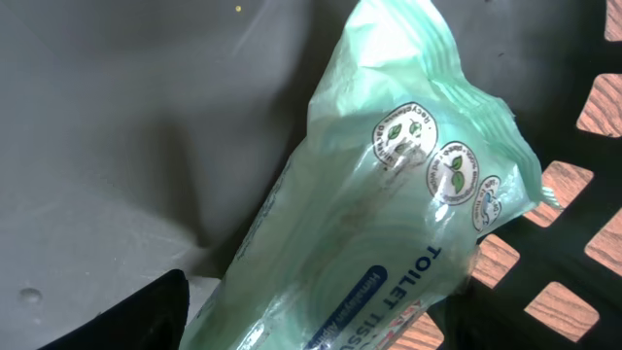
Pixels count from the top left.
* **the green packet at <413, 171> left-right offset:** Right by 25 mm
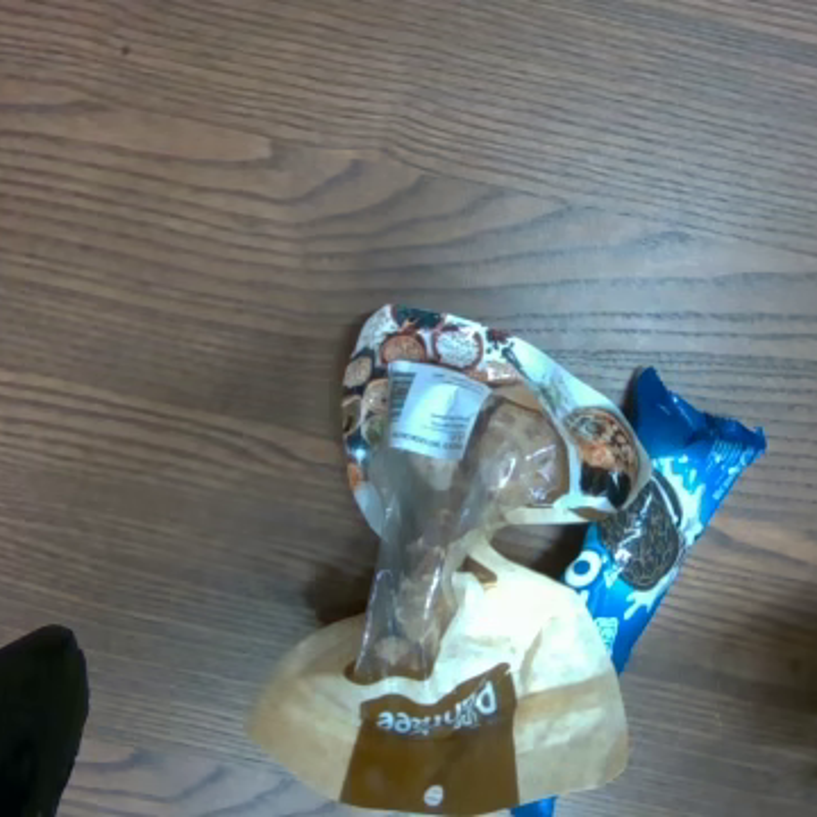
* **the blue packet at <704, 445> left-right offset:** Right by 98 mm
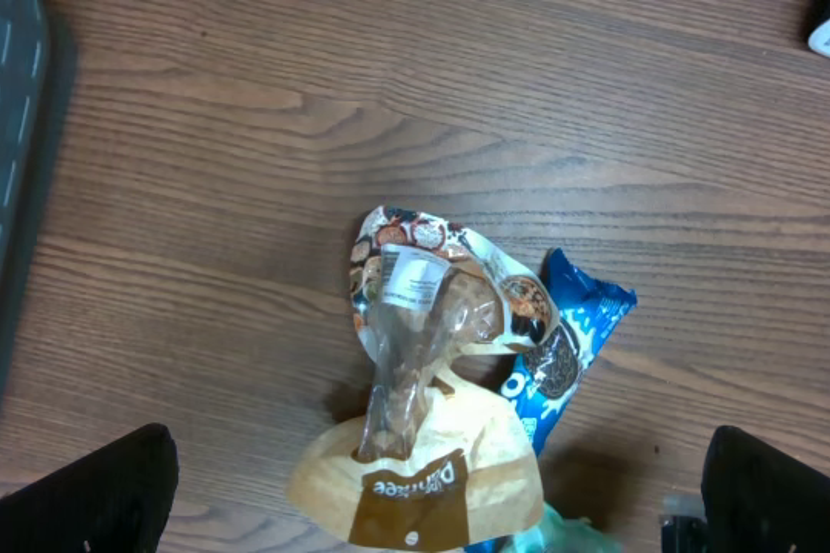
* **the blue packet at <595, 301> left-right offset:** Right by 98 mm
